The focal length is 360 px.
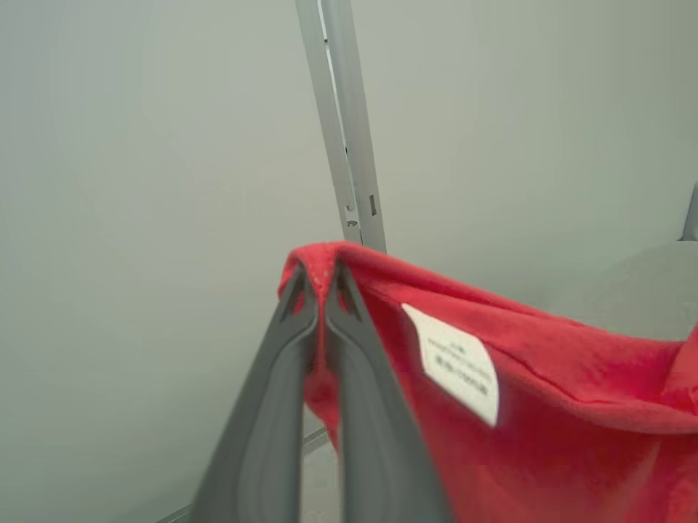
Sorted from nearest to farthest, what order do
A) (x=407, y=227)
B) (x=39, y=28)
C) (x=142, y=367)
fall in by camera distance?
(x=39, y=28) < (x=142, y=367) < (x=407, y=227)

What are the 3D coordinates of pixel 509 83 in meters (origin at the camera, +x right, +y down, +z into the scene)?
(0.269, -0.302, 0.617)

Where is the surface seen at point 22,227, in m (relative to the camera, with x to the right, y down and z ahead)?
(-0.377, -0.039, 0.357)

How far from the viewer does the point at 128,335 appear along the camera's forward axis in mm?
456

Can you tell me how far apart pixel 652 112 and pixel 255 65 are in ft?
2.933

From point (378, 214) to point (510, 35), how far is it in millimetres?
360

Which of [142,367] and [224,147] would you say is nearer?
[224,147]

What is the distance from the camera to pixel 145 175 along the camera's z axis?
403 mm

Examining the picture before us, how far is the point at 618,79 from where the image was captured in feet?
2.430

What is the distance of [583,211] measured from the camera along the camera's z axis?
0.834 metres

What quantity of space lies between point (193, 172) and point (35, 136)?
0.173 meters

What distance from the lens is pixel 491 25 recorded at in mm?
564

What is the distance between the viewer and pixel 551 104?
2.228 ft

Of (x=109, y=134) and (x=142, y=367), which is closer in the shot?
(x=109, y=134)

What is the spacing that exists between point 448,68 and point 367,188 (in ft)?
0.726

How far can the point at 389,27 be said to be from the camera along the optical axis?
49.0 centimetres

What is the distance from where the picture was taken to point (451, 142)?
60.2cm
